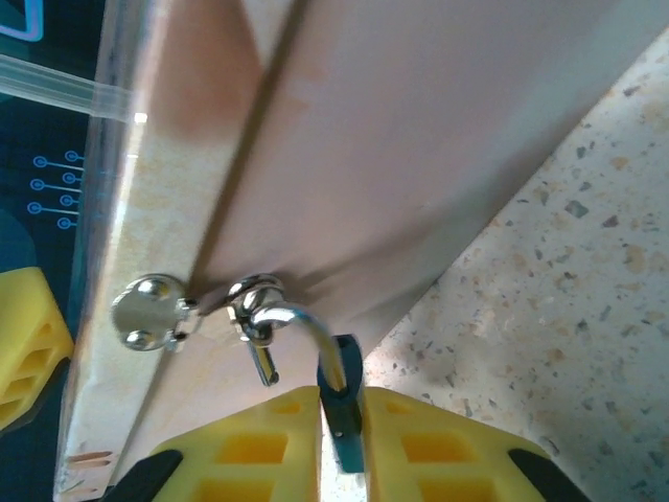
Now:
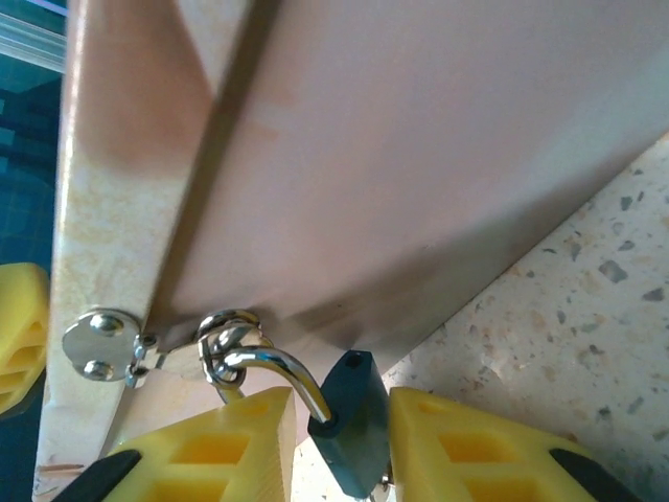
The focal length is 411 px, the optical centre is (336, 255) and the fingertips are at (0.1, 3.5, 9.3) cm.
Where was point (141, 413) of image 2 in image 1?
[171, 389]
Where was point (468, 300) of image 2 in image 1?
[457, 255]
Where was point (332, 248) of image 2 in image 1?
[345, 210]
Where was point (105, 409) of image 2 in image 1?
[140, 383]
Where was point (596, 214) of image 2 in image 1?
[558, 165]
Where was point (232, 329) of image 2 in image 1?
[262, 292]
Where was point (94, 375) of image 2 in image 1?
[137, 345]
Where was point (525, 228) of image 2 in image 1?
[502, 185]
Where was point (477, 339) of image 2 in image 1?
[468, 287]
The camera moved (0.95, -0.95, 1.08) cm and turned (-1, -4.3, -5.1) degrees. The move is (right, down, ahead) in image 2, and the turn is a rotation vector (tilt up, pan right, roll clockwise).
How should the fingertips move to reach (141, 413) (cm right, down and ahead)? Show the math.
Match in image 1: (171, 389)
Lens distortion: small
With the camera's turn undone = (171, 389) rotated by (1, 4.3, 5.1) degrees = (196, 364)
Disparity in x = 196 − 141 = 55 px
Pixels from centre = 196 − 336 = -140 px
Depth = (focal length × move right − pixels from centre × move ahead) ÷ disparity = (411 × 0.95 − (-140) × 1.08) ÷ 55 = (390.45 − (-151.2)) ÷ 55 = 541.65 ÷ 55 = 9.8 cm
Right of the camera = (x − centre x) × depth ÷ focal length = (141 − 336) × 9.8 ÷ 411 = -4.6 cm
Down from the camera = (y − centre y) × depth ÷ focal length = (413 − 255) × 9.8 ÷ 411 = 3.8 cm
Offset = (right, down, depth) − fingertips = (-4.6, 3.8, 9.8) − (0.1, 3.5, 9.3) = (-4.7, 0.3, 0.5) cm
Would closing now pinch that exact spot? maybe
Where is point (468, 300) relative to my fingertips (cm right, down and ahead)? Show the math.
Match in image 1: (457, 255)
Lens distortion: small
With the camera's turn undone = (457, 255) rotated by (1, 4.3, 5.1) degrees = (491, 260)
Disparity in y = 260 − 300 = -40 px
Pixels from centre = 260 − 255 = 5 px
Depth = (focal length × move down − pixels from centre × move ahead) ÷ disparity = (411 × (-0.95) − 5 × 1.08) ÷ (-40) = (-390.45 − 5.4) ÷ (-40) = -395.85 ÷ (-40) = 9.9 cm
Right of the camera = (x − centre x) × depth ÷ focal length = (468 − 336) × 9.9 ÷ 411 = 3.2 cm
Down from the camera = (y − centre y) × depth ÷ focal length = (300 − 255) × 9.9 ÷ 411 = 1.1 cm
Offset = (right, down, depth) − fingertips = (3.2, 1.1, 9.9) − (0.1, 3.5, 9.3) = (3.1, -2.4, 0.6) cm
Would closing now pinch that exact spot? no
